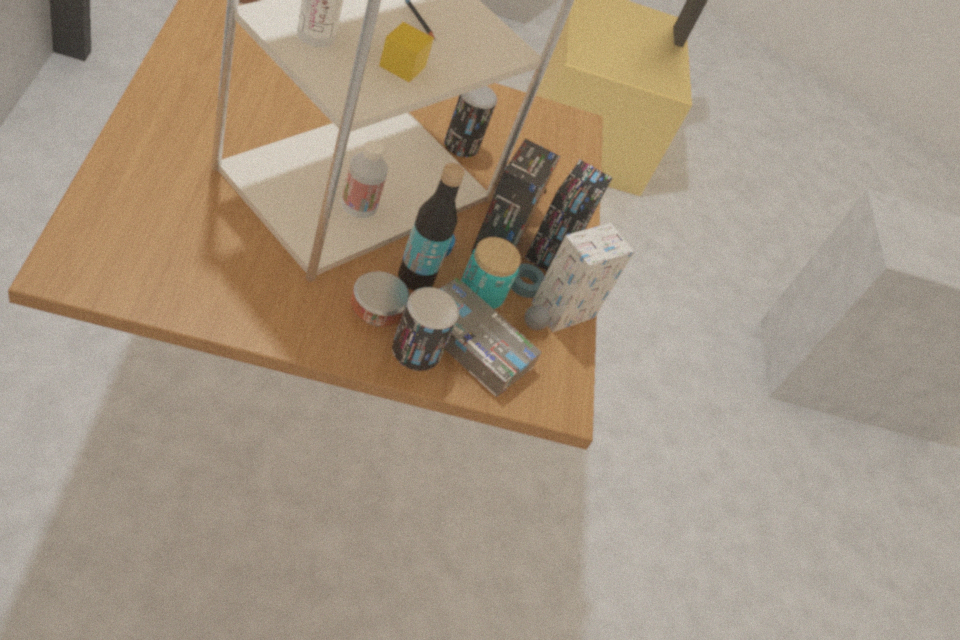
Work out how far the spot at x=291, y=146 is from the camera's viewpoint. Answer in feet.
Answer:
5.2 ft
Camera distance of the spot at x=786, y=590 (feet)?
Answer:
7.7 ft
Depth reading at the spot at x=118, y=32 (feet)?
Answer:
9.6 ft
